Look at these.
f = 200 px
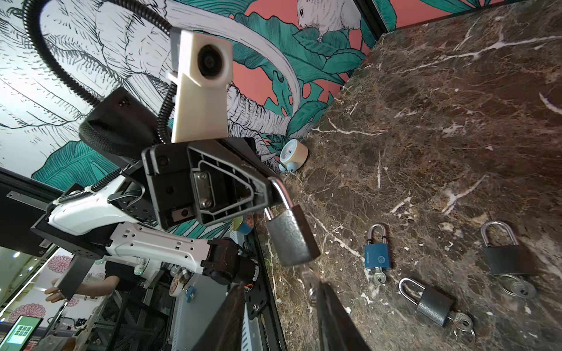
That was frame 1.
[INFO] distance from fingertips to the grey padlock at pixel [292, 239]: 27 millimetres.
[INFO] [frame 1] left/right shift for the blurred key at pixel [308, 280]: 64 millimetres right.
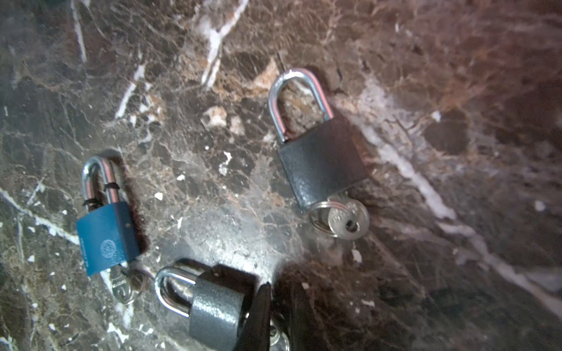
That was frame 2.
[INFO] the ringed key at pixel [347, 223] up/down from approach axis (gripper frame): 34 millimetres up.
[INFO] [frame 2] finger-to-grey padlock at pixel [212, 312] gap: 33 millimetres.
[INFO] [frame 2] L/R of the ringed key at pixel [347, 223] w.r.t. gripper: Right.
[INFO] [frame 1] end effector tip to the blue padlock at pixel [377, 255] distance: 275 millimetres.
